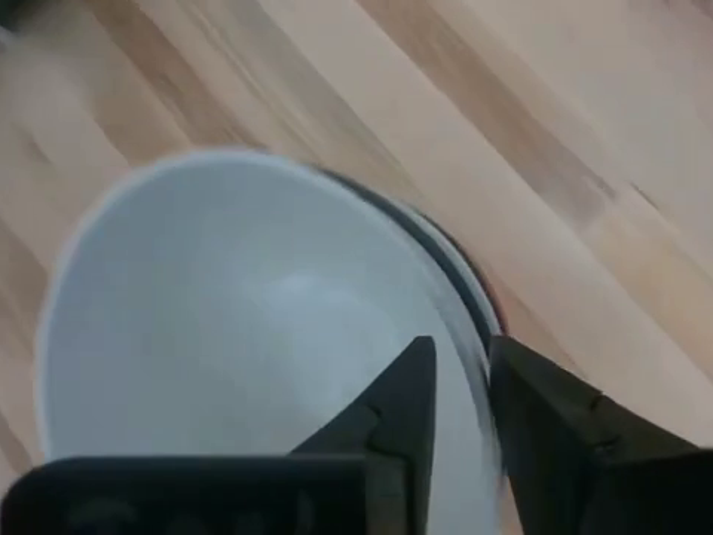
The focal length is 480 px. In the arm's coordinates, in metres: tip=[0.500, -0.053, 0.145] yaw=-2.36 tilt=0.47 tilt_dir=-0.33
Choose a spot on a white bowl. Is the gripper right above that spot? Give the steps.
White bowl: at (245, 290)
Going straight down, the gripper lands at: (498, 321)
Error right in the picture ≈ -0.087 m
Error up in the picture ≈ 0.015 m
Picture right, in the arm's axes = (cos(yaw), sin(yaw)) = (cos(-2.36), sin(-2.36)) = (-0.710, -0.704)
Picture up, in the arm's axes = (-sin(yaw), cos(yaw)) = (0.704, -0.710)
Move = error right × picture right + error up × picture up = -0.087 × (-0.710, -0.704) + 0.015 × (0.704, -0.710) = (0.072, 0.051) m
Target = tip + move = (0.500, -0.053) + (0.072, 0.051) = (0.572, -0.002) m
Distance to move = √(0.072² + 0.051²) = 0.088 m
Lined up (within 0.02 m)? 0.088 ≥ 0.02, so no
